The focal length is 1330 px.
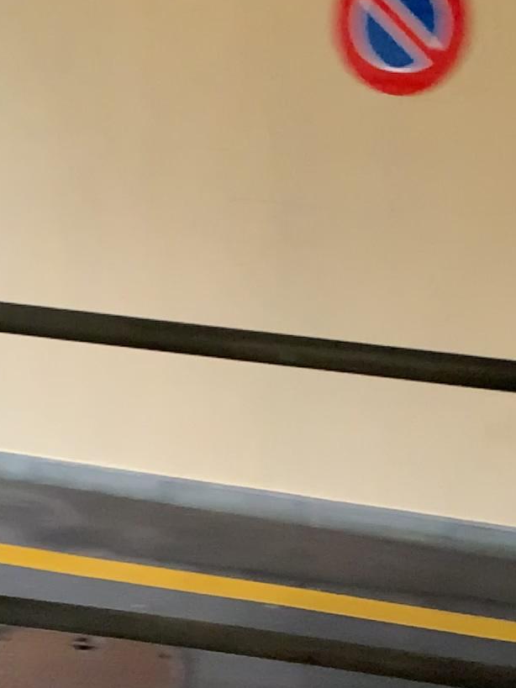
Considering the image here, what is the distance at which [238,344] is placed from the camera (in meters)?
1.81

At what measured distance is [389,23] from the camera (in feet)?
16.4

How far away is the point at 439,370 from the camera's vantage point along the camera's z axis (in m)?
1.77

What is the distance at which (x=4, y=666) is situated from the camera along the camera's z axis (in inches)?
174

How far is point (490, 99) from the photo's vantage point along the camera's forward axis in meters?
4.98

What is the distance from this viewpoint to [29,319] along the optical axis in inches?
72.7
